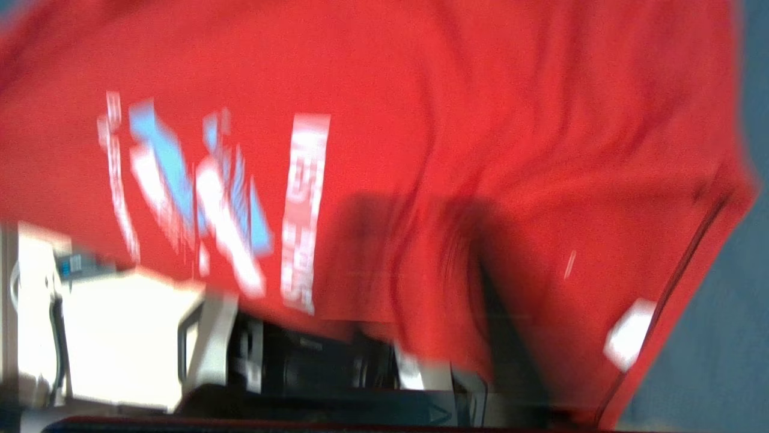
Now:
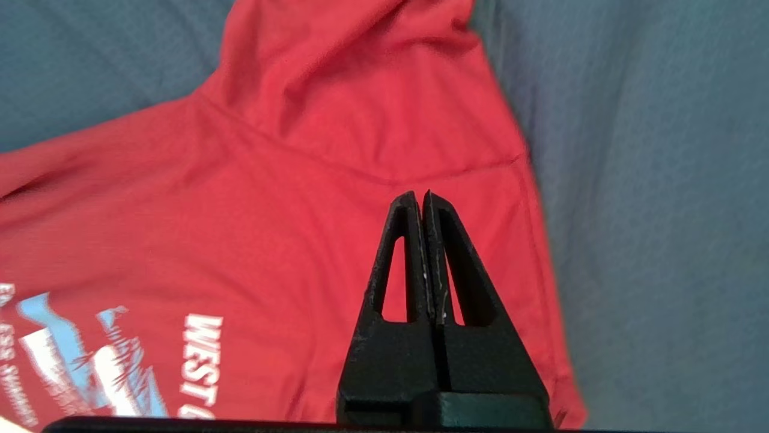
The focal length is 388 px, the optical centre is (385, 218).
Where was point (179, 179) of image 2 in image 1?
out of view
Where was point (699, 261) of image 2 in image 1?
out of view
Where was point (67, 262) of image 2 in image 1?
[169, 62]
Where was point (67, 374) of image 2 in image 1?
[172, 190]
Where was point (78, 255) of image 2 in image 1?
[180, 52]
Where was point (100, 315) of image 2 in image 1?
[202, 123]
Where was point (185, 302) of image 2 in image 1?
[291, 100]
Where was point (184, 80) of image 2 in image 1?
out of view
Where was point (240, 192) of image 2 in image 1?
out of view
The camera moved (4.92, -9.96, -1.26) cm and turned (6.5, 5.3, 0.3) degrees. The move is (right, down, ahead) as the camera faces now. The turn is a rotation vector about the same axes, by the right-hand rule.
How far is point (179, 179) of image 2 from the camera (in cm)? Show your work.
Match in image 1: out of view, so can't triangulate
Depth by eye ≈ 23.6 cm
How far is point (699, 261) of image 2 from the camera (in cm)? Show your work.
Match in image 1: out of view, so can't triangulate
Depth by eye ≈ 20.7 cm
